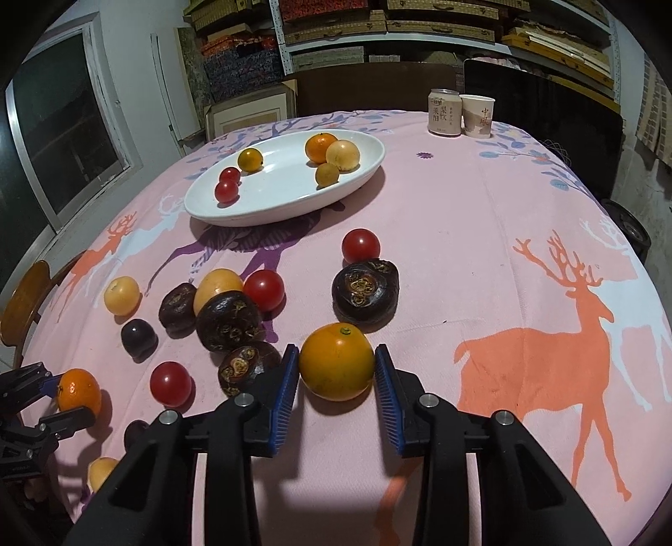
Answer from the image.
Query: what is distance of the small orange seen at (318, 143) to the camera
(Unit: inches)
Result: About 11.8 inches.
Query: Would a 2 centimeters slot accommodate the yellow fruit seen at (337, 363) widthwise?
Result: No
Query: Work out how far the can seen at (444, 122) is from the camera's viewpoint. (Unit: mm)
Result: 376 millimeters, roughly.
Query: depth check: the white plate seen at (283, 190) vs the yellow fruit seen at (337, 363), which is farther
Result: The white plate, by depth.
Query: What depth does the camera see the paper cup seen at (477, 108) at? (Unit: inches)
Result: Depth: 13.4 inches.
